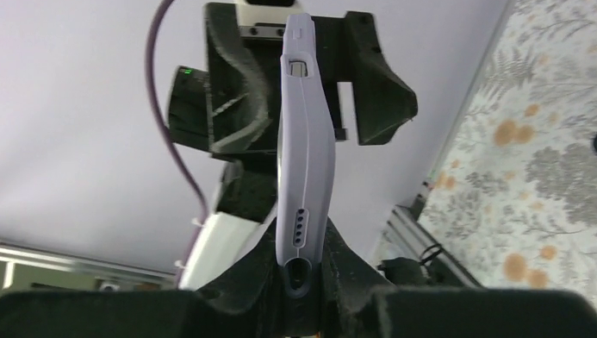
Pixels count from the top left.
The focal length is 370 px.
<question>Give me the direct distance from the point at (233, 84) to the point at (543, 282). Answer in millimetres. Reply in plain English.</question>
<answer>Straight line: 469mm.</answer>
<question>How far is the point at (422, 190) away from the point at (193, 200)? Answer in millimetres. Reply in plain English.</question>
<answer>Roughly 500mm.</answer>
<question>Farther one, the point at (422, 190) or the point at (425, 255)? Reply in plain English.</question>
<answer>Looks like the point at (422, 190).</answer>
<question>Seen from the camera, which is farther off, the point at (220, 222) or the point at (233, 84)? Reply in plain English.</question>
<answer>It would be the point at (220, 222).</answer>
